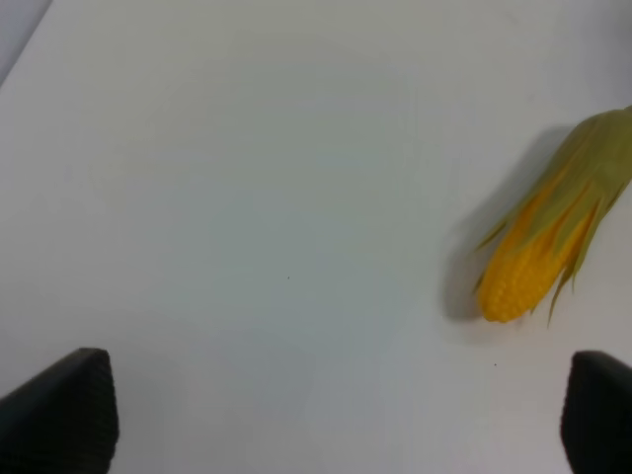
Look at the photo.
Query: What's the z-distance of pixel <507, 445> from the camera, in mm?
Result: 336 mm
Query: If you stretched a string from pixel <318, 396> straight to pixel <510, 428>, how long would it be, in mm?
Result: 109 mm
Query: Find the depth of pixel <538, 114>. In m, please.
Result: 0.431 m
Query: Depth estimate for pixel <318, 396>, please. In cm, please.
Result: 34.8 cm
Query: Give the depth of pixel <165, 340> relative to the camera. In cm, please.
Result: 36.3 cm
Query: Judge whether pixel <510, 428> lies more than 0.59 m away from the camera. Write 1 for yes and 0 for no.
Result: 0
